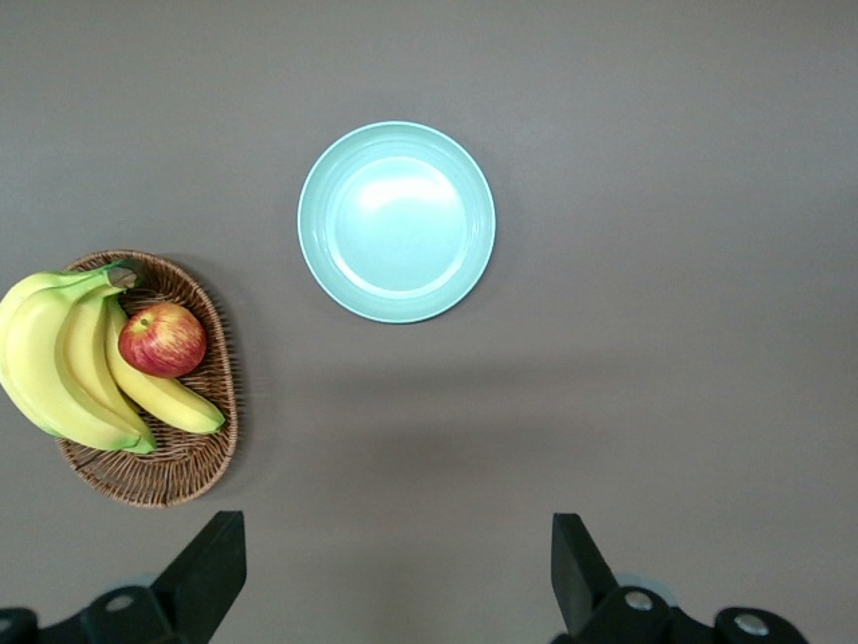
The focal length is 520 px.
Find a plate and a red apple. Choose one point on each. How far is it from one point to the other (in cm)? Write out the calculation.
Plate: pixel (394, 207), depth ≈ 53.4 cm
Red apple: pixel (162, 338), depth ≈ 49.2 cm
Offset across the image ≈ 25.6 cm
Depth offset = 53.4 - 49.2 = 4.2 cm
Straight-line distance = √(offset across the image² + depth offset²) = √(25.6² + 4.2²) = 25.9 cm
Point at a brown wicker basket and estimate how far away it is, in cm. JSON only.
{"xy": [165, 476], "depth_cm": 57.5}
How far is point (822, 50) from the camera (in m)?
0.501
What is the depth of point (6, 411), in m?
0.591
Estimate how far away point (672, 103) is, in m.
0.514
